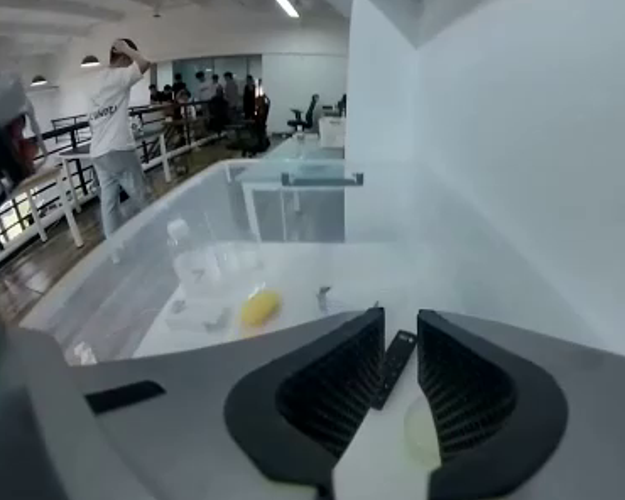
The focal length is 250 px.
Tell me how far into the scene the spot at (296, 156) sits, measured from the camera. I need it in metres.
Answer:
1.696
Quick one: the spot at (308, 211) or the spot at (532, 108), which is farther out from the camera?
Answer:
spot at (308, 211)
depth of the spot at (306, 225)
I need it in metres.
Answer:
0.584
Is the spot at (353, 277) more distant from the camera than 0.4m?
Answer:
yes
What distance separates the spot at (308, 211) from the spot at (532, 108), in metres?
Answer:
0.465
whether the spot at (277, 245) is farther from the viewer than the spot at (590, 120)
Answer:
yes
